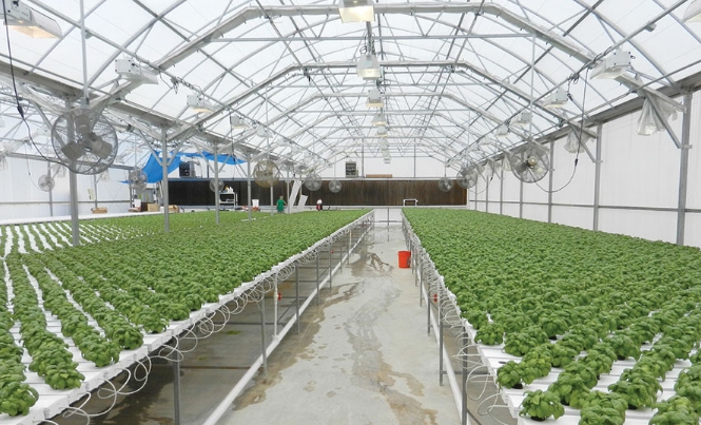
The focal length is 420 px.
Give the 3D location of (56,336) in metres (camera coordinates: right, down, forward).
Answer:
(-2.09, 0.88, 3.06)

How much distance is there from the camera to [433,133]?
2924 centimetres

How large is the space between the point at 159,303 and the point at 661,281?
5594mm

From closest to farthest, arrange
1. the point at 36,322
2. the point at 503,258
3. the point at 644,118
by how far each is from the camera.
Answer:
the point at 36,322 → the point at 503,258 → the point at 644,118

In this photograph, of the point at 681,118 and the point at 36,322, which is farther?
the point at 681,118

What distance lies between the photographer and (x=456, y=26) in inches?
432

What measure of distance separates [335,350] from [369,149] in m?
28.2

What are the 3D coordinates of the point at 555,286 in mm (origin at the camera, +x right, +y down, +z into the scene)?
(2287, 823, 4585)

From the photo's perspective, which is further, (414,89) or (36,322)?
(414,89)

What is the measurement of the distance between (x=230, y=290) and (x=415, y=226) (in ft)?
28.7

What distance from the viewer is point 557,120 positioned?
1507 cm

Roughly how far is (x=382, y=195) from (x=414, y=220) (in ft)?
63.6

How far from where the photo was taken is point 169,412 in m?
4.77

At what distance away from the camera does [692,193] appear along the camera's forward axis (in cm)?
884

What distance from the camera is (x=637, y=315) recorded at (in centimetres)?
361

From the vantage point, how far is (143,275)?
524 cm

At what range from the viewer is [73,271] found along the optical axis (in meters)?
5.82

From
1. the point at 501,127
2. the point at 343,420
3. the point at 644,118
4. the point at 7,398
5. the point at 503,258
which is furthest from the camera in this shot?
the point at 501,127

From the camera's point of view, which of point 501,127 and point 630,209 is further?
point 501,127

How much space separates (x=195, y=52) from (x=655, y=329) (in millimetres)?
11567

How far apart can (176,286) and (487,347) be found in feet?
10.4

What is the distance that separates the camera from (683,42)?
25.5 ft

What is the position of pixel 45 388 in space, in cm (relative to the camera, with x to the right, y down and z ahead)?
(-174, 101, 247)
